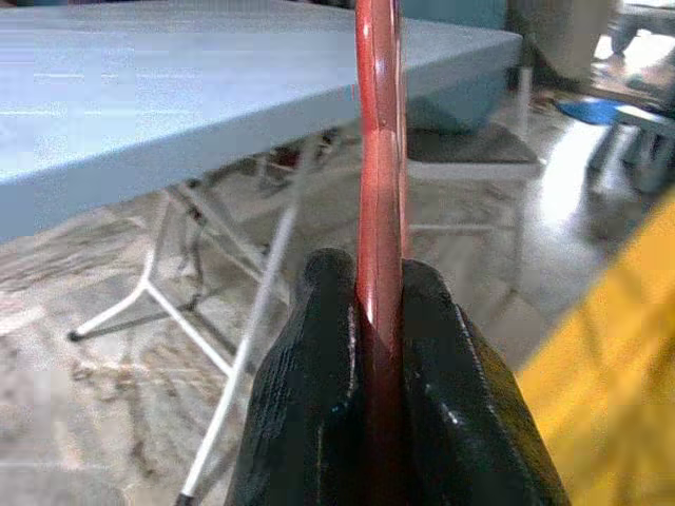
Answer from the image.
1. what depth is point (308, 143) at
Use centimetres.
71.6 cm
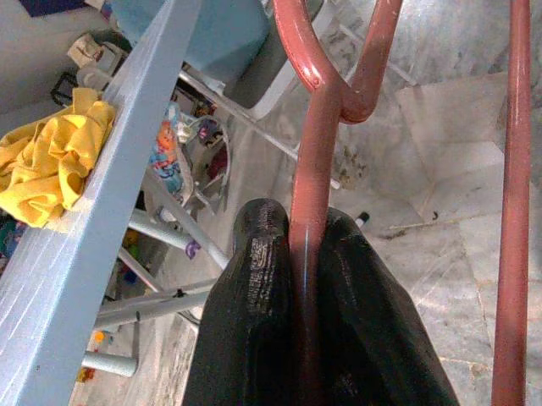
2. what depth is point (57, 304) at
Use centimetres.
34.0 cm
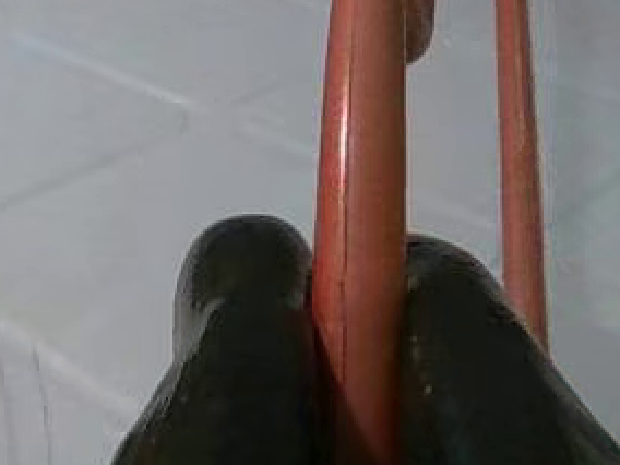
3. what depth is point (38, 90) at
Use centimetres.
32.6 cm
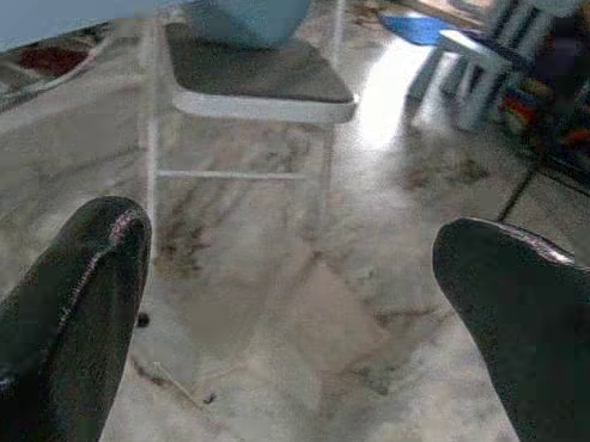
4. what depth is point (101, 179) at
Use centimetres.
123.1 cm
